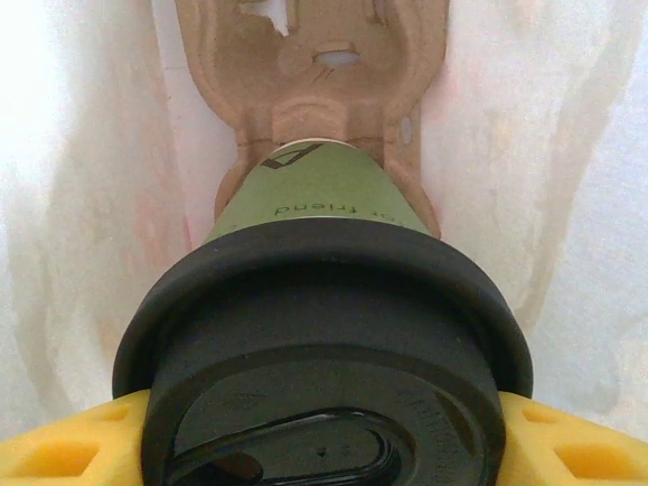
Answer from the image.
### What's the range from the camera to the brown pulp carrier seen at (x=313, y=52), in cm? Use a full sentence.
The estimated depth of the brown pulp carrier seen at (x=313, y=52) from the camera is 16.9cm.

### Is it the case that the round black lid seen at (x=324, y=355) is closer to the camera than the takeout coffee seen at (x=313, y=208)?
Yes.

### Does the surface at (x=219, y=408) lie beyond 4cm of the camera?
Yes.

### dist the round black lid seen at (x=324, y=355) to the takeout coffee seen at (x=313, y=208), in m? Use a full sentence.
In the real scene, the round black lid seen at (x=324, y=355) and the takeout coffee seen at (x=313, y=208) are separated by 0.039m, point to point.

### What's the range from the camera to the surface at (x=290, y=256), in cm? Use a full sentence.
The distance from the camera to the surface at (x=290, y=256) is 7.2cm.

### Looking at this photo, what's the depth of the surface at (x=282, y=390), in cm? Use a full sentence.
From where the picture was taken, the surface at (x=282, y=390) is about 6.8cm away.

